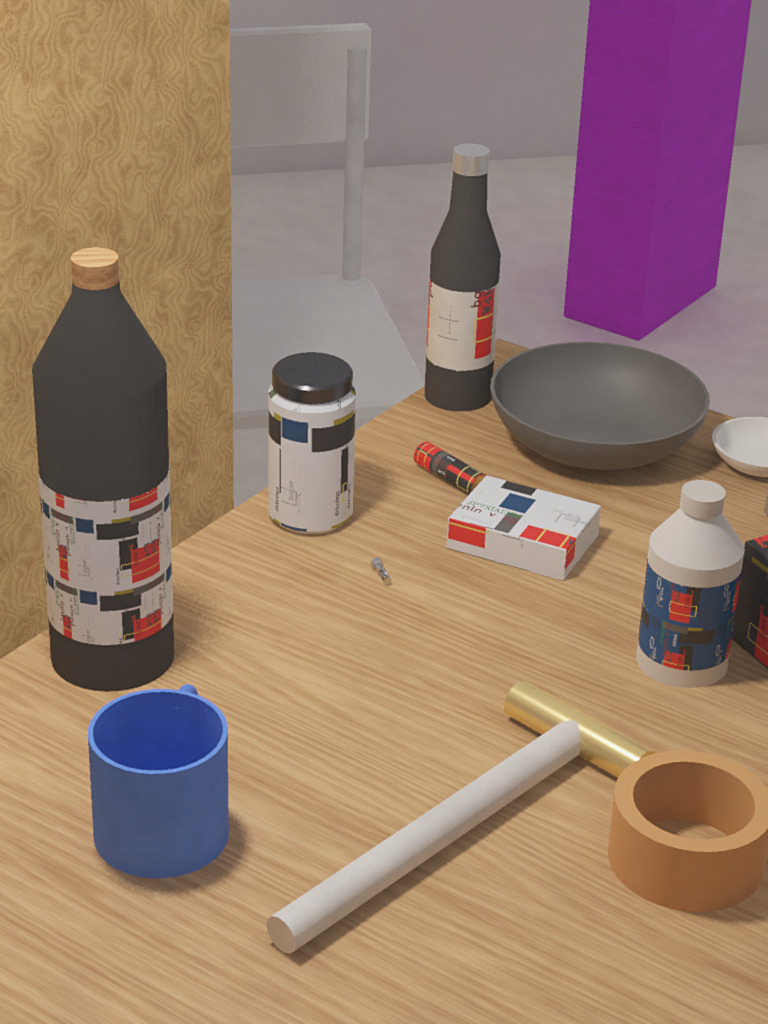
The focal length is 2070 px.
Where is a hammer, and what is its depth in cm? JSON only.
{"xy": [460, 810], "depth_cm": 130.8}
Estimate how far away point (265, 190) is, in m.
4.614
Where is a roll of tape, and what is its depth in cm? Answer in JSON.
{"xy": [682, 860], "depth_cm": 125.0}
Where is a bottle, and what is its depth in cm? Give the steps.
Location: (690, 591)
Opposite edges: (679, 686), (704, 480)
Span in pixels = sqrt((704 - 679)**2 + (686 - 480)**2) = 208 px
Physical span ~ 15.1 cm
Depth = focal length * physical span / span in pixels = 2070 * 15.1 / 208 = 150.3 cm
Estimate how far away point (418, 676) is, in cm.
147.1
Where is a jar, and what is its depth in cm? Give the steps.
Location: (311, 442)
Opposite edges: (308, 533), (313, 352)
Span in pixels = sqrt((313 - 308)**2 + (533 - 352)**2) = 181 px
Physical span ~ 14.2 cm
Depth = focal length * physical span / span in pixels = 2070 * 14.2 / 181 = 162.4 cm
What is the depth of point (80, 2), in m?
1.806
